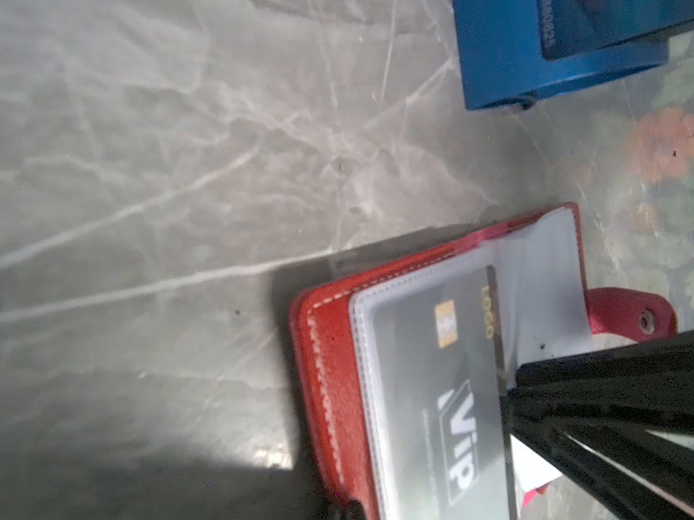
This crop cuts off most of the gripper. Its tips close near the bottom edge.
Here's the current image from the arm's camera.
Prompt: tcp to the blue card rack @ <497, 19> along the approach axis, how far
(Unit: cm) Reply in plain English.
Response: Along the gripper's pointing direction, the blue card rack @ <497, 19> lies ahead of the fingertips by 8.4 cm.

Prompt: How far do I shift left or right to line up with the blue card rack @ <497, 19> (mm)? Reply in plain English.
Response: The lateral move that lines the hand up with the blue card rack @ <497, 19> is 44 mm right.

